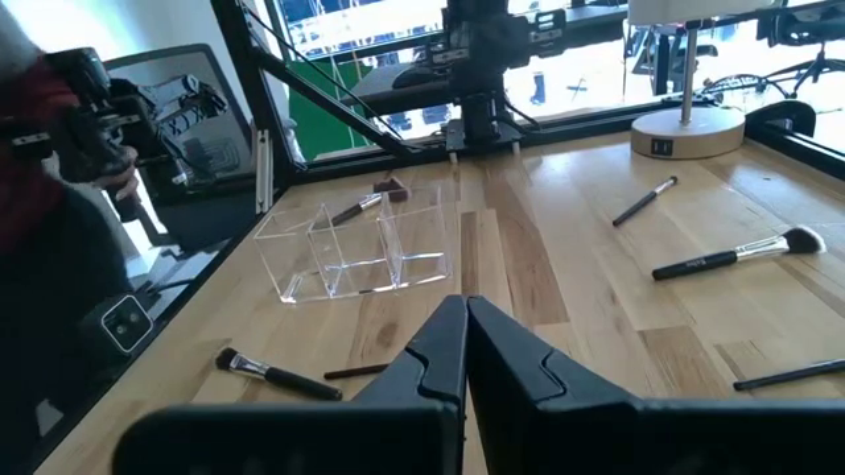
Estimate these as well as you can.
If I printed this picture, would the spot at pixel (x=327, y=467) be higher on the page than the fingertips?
No.
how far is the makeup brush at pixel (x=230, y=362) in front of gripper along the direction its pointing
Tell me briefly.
Roughly 8.3 inches ahead of the tips.
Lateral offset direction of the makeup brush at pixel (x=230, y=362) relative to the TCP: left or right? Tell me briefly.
Left, I think.
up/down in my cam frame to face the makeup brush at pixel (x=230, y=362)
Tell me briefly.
In the picture, down.
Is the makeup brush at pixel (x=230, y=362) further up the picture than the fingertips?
No.
